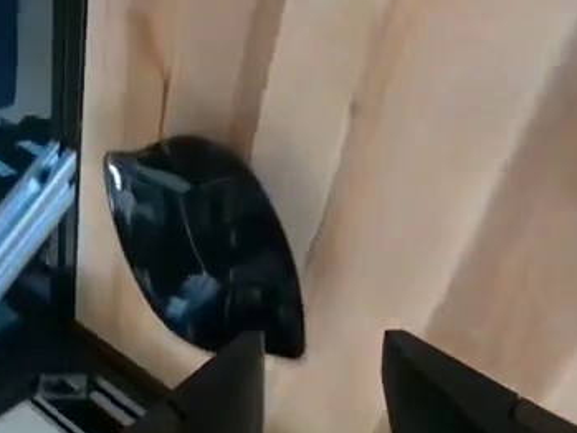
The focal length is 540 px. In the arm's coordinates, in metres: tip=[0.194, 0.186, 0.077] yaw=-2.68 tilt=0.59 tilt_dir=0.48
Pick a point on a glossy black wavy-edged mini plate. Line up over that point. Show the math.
Glossy black wavy-edged mini plate: pixel (197, 225)
Where the gripper would land: (462, 232)
Error right in the image: about -0.090 m
Error up in the image: about -0.006 m
Image right, in the arm's axes = (cos(yaw), sin(yaw)) = (cos(-2.68), sin(-2.68)) = (-0.895, -0.445)
Image up, in the arm's axes = (-sin(yaw), cos(yaw)) = (0.445, -0.895)
Move = error right * image right + error up * image up = -0.090 * (-0.895, -0.445) + (-0.006) * (0.445, -0.895) = (0.078, 0.045) m
Target = tip + move = (0.194, 0.186) + (0.078, 0.045) = (0.272, 0.231) m
Distance to move = sqrt(0.078^2 + 0.045^2) = 0.090 m
Already lined up (within 0.02 m)? 0.090 >= 0.02, so no
